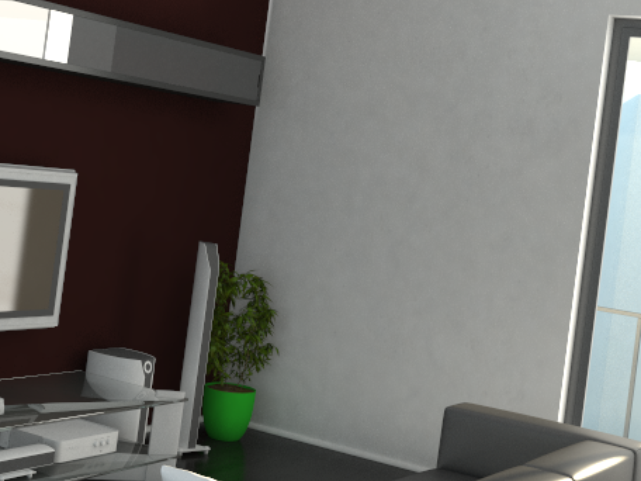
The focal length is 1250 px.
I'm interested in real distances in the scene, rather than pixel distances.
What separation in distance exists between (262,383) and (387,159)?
163 cm

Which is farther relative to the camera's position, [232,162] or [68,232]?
[232,162]

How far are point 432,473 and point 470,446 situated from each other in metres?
0.22

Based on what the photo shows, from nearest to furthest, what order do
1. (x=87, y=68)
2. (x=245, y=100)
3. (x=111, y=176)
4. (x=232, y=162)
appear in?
1. (x=87, y=68)
2. (x=111, y=176)
3. (x=245, y=100)
4. (x=232, y=162)

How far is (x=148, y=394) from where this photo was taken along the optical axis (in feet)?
20.9

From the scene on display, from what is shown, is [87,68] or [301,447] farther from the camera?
[301,447]

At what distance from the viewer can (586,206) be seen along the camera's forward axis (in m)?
6.83

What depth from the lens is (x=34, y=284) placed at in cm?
620

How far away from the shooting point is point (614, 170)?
682cm

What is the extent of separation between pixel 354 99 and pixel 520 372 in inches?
75.5

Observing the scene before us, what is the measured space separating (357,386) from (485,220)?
129 centimetres

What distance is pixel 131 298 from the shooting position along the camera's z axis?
23.5 feet

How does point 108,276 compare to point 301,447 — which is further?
point 301,447

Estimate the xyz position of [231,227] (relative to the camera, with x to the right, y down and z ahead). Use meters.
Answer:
(-0.56, -0.09, 7.90)

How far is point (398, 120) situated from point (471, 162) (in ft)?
1.79

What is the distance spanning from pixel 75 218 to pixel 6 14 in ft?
4.51

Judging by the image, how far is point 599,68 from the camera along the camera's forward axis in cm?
676

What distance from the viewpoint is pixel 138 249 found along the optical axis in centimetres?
715

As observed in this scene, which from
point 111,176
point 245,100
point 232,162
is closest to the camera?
point 111,176

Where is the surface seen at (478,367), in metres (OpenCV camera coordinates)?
(0.90, 0.72, 7.12)

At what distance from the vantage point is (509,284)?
7.02m

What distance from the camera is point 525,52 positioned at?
6.99 meters

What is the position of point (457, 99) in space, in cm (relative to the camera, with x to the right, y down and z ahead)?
(80, -82, 720)
